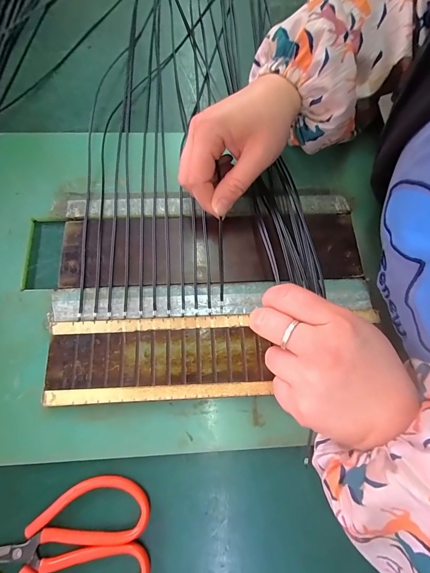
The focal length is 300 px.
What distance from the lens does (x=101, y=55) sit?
0.341 metres

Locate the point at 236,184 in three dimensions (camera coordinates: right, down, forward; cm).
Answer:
(1.7, -8.2, 24.1)

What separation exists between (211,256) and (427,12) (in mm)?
261

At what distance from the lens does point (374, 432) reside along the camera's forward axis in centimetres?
18.0

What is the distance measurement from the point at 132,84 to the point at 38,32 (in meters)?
0.142

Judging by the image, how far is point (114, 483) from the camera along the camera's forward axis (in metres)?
0.217

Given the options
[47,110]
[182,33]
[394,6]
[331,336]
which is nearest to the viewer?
[331,336]

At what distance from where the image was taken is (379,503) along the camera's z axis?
0.156 m

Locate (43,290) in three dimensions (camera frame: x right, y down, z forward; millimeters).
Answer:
(-148, 3, 258)

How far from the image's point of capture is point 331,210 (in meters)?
0.295

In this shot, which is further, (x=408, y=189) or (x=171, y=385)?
(x=171, y=385)

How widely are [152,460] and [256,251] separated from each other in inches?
7.46

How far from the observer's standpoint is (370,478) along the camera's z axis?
161 mm

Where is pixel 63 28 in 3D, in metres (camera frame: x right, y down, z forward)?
(-0.181, -0.310, 0.360)

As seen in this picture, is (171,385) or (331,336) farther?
(171,385)

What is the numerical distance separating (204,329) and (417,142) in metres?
0.196

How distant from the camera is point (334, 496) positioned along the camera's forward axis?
0.184m

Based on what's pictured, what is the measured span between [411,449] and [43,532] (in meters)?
0.240

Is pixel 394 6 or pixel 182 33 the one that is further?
pixel 182 33

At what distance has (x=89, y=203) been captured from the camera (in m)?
0.284

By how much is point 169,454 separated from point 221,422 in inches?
1.72

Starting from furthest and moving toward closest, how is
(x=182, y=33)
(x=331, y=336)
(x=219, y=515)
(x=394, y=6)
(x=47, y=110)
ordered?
(x=182, y=33) > (x=47, y=110) > (x=394, y=6) > (x=219, y=515) > (x=331, y=336)

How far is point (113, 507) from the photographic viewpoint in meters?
0.218
